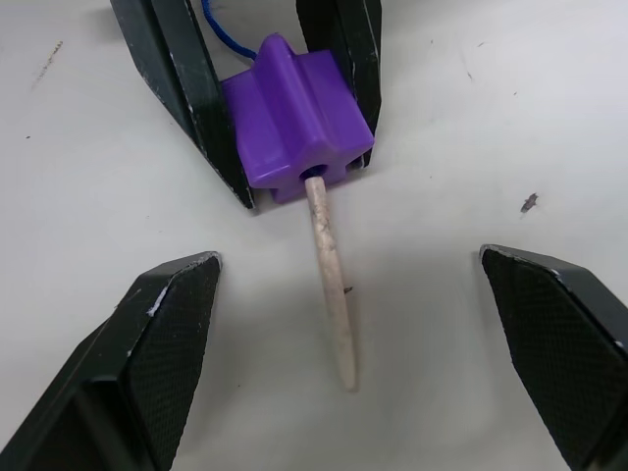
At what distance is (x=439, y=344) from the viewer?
0.099 metres

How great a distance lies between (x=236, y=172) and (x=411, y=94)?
0.212 feet

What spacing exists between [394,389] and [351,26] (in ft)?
0.295

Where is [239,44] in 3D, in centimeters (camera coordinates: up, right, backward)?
(6.0, -2.4, -12.2)

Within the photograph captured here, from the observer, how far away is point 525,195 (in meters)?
0.113

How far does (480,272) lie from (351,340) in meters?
0.041

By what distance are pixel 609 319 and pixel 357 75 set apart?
7.4 cm

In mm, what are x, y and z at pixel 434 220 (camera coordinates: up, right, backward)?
(3, 34, -109)

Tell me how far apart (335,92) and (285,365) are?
69 millimetres

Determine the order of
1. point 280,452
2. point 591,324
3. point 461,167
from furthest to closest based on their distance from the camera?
point 461,167 > point 280,452 > point 591,324

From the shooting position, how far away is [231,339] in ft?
0.319

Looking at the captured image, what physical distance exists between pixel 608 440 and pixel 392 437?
0.045 meters

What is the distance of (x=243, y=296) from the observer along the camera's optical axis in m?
0.101

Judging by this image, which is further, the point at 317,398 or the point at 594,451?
the point at 317,398

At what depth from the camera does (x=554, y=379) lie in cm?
7.3

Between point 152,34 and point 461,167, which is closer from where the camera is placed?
point 152,34

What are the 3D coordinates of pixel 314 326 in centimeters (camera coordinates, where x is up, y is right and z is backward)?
(-2.4, 0.0, -9.9)

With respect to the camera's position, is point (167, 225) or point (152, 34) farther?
point (167, 225)

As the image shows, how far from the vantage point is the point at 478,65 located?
127 millimetres

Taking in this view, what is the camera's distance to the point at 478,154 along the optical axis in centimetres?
11.7

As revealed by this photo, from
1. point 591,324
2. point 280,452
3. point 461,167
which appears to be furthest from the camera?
point 461,167

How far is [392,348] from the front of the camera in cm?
9.8

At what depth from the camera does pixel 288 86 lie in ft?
0.285
